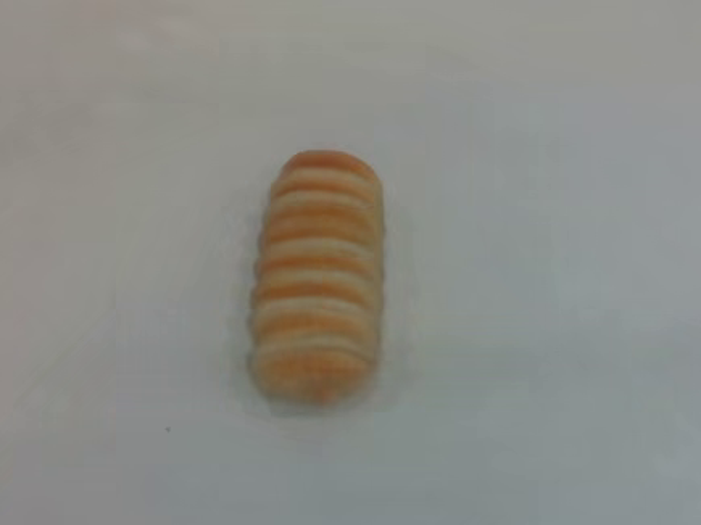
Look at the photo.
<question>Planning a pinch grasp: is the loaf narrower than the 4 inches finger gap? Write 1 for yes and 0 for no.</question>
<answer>1</answer>
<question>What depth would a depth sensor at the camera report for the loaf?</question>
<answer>18.4 inches</answer>
